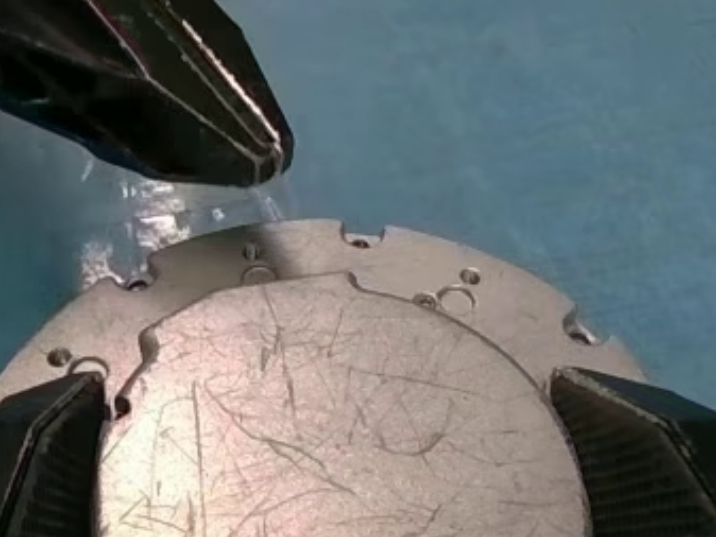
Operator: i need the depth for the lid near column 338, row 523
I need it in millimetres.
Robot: 84 mm
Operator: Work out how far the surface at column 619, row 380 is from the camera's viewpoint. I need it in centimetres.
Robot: 10.0 cm
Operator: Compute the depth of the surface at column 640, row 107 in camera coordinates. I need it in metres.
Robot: 0.215 m
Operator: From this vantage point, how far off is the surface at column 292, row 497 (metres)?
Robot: 0.085 m
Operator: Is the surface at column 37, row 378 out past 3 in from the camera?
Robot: yes
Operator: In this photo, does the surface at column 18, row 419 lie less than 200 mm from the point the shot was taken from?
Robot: yes
